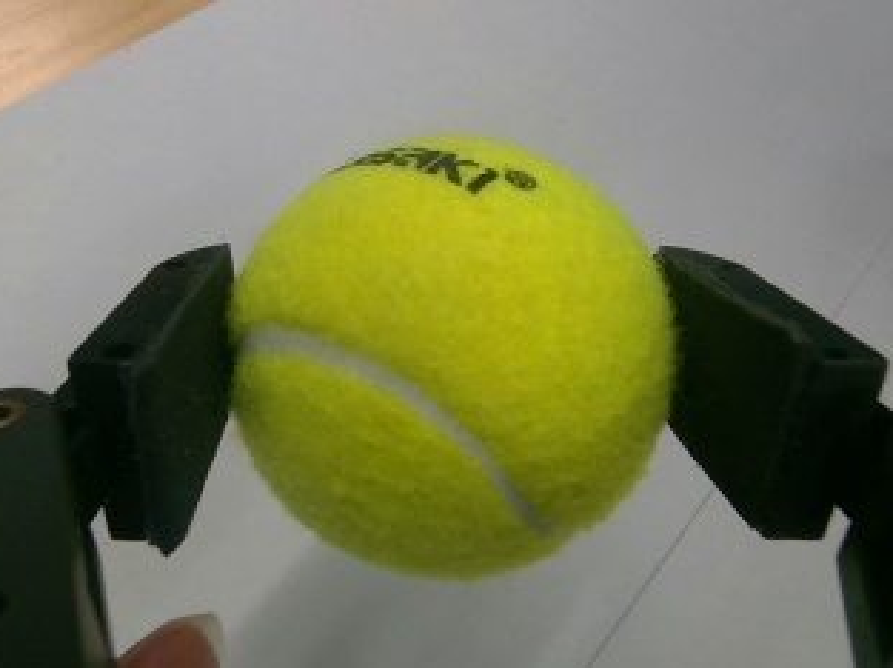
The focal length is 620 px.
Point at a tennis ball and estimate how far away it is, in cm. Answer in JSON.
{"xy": [449, 306], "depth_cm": 7.8}
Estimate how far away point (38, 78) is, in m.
0.293
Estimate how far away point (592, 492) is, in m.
0.085
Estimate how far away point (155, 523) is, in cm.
8.1
